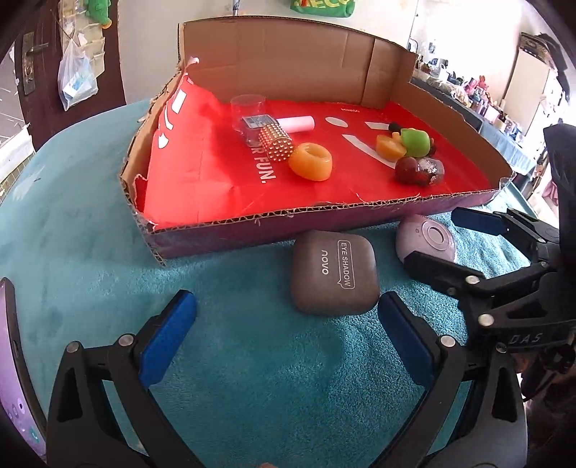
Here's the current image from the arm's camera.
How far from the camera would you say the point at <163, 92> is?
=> About 13.6 centimetres
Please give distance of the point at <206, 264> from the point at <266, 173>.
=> About 9.2 centimetres
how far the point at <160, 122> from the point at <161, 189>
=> About 5.7 centimetres
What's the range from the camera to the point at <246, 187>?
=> About 16.4 centimetres
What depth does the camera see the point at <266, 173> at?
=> About 17.8 centimetres
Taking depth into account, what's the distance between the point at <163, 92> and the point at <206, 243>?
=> About 13.5 centimetres
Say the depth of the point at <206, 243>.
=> About 11.2 centimetres
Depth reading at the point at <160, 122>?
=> About 12.6 centimetres
